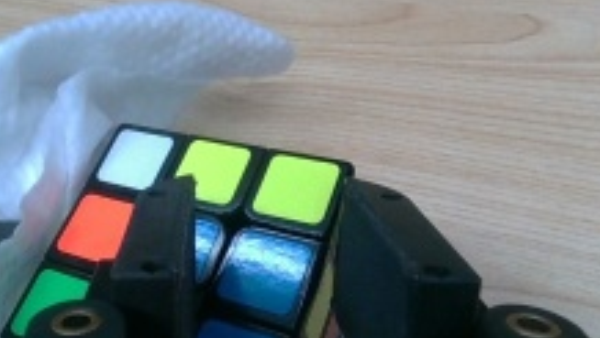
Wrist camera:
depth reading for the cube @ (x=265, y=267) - 3.7 in
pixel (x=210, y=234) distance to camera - 3.9 in
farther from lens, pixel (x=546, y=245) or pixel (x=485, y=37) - pixel (x=485, y=37)
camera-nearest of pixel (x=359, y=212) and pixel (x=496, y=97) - pixel (x=359, y=212)
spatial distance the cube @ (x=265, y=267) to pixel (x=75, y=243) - 1.4 in
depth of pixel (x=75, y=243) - 4.0 in
